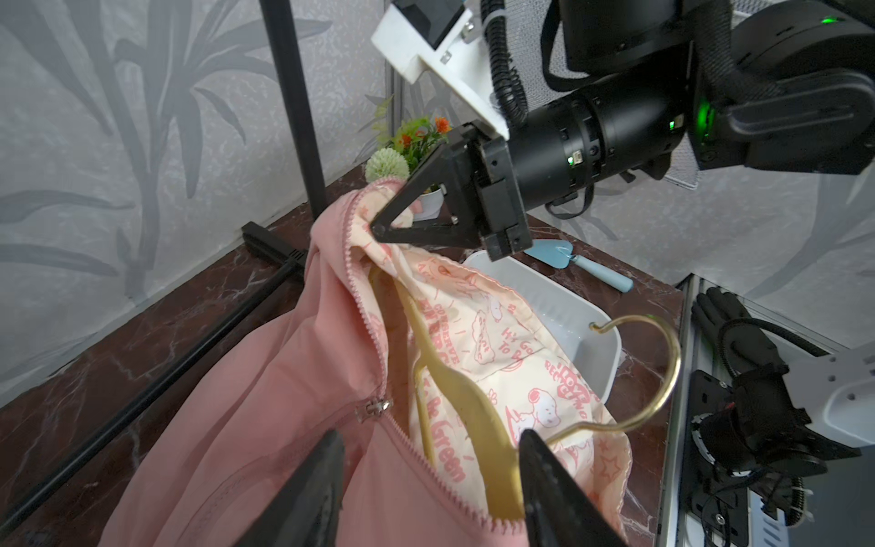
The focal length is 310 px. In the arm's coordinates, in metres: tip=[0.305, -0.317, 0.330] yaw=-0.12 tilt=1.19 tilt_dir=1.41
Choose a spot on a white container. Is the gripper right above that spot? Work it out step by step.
White container: pixel (566, 314)
Spot straight below the gripper: (407, 526)
Gap right in the picture ≈ 0.237 m
Gap up in the picture ≈ 0.249 m
Picture right, in the arm's axes = (cos(yaw), sin(yaw)) = (cos(-0.12), sin(-0.12)) = (0.993, -0.120)
Picture up, in the arm's axes = (-sin(yaw), cos(yaw)) = (0.120, 0.993)
Move = gap right × picture right + gap up × picture up = 0.237 × (0.993, -0.120) + 0.249 × (0.120, 0.993) = (0.265, 0.219) m
New position = tip + move = (0.305, -0.317) + (0.265, 0.219) = (0.570, -0.098) m
Distance to move = √(0.265² + 0.219²) = 0.344 m
Lined up (within 0.02 m)? 0.344 ≥ 0.02, so no
